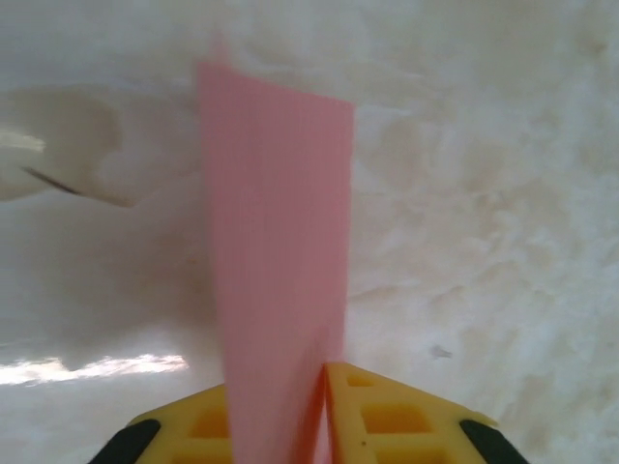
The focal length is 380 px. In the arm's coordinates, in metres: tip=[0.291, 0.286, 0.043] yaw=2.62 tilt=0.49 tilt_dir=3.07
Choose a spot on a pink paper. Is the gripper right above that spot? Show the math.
Pink paper: at (278, 142)
Going straight down, the gripper lands at: (312, 379)
Offset right in the picture ≈ 0.006 m, ignoring height (the point only appears left of the landing spot because of the viewpoint)
Offset up in the picture ≈ 0.056 m
Picture right, in the arm's axes = (cos(yaw), sin(yaw)) = (cos(2.62), sin(2.62)) = (-0.867, 0.498)
Picture up, in the arm's axes = (-sin(yaw), cos(yaw)) = (-0.498, -0.867)
Move = offset right × picture right + offset up × picture up = 0.006 × (-0.867, 0.498) + 0.056 × (-0.498, -0.867) = (-0.033, -0.046) m
Target = tip + move = (0.291, 0.286) + (-0.033, -0.046) = (0.258, 0.240) m
Length of the move = √((-0.033)² + (-0.046)²) = 0.057 m
Lined up (within 0.02 m)? 0.057 ≥ 0.02, so no
